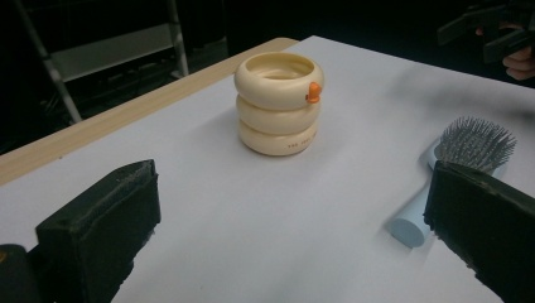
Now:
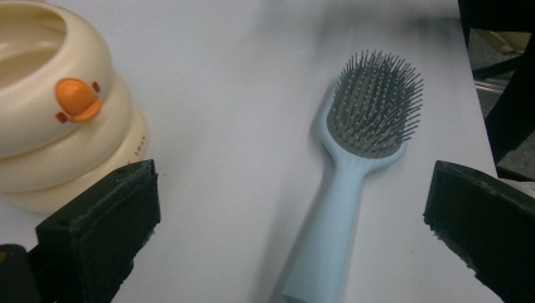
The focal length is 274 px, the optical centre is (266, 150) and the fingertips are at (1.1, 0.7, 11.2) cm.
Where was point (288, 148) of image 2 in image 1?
[402, 163]
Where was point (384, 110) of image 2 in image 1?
[478, 150]
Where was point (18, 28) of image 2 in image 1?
[283, 65]
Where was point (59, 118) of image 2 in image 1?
[306, 96]
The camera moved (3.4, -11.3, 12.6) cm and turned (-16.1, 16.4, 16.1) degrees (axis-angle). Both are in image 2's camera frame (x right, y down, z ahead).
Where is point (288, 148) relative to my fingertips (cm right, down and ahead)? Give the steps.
Same point in image 1: (402, 163)
Lens distortion: small
With the camera's turn undone = (402, 163) rotated by (16.1, -16.4, -16.1) degrees = (306, 61)
Shift in y = 61 − 148 = -87 px
Pixels from centre = 61 − 150 = -89 px
Depth = (focal length × move down − pixels from centre × move ahead) ÷ shift = (274 × (-11.3) − (-89) × 12.6) ÷ (-87) = (-3096.2 − (-1121.4)) ÷ (-87) = -1974.8 ÷ (-87) = 22.7 cm
Right of the camera = (x − centre x) × depth ÷ focal length = (288 − 266) × 22.7 ÷ 274 = 1.8 cm
Down from the camera = (y − centre y) × depth ÷ focal length = (148 − 150) × 22.7 ÷ 274 = -0.2 cm
Offset = (right, down, depth) − fingertips = (1.8, -0.2, 22.7) − (1.1, 0.7, 11.2) = (0.7, -0.9, 11.5) cm
Between the fingers? no
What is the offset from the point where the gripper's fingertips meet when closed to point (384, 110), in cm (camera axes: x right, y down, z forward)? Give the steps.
Same point in image 1: (478, 150)
Lens distortion: small
With the camera's turn undone = (478, 150) rotated by (16.1, -16.4, -16.1) degrees = (365, 33)
Shift in y = 33 − 110 = -77 px
Pixels from centre = 33 − 150 = -117 px
Depth = (focal length × move down − pixels from centre × move ahead) ÷ shift = (274 × (-11.3) − (-117) × 12.6) ÷ (-77) = (-3096.2 − (-1474.2)) ÷ (-77) = -1622 ÷ (-77) = 21.1 cm
Right of the camera = (x − centre x) × depth ÷ focal length = (384 − 266) × 21.1 ÷ 274 = 9.1 cm
Down from the camera = (y − centre y) × depth ÷ focal length = (110 − 150) × 21.1 ÷ 274 = -3.1 cm
Offset = (right, down, depth) − fingertips = (9.1, -3.1, 21.1) − (1.1, 0.7, 11.2) = (8.0, -3.8, 9.9) cm
Between the fingers? no
